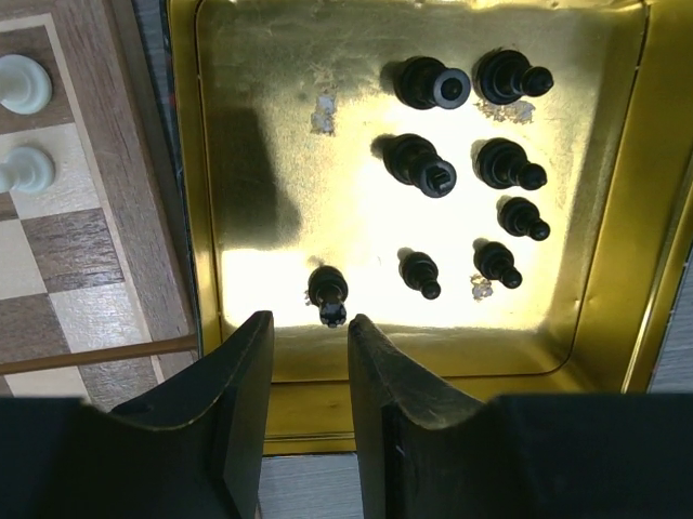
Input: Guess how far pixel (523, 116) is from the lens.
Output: 8in
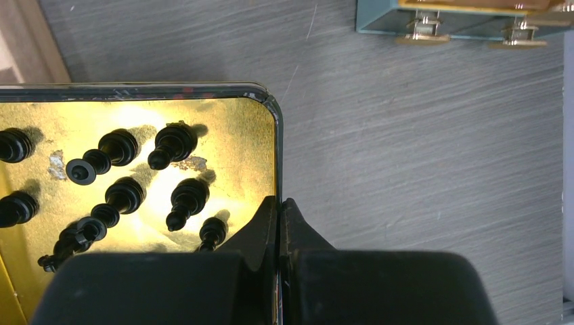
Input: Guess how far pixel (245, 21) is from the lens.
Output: 10in
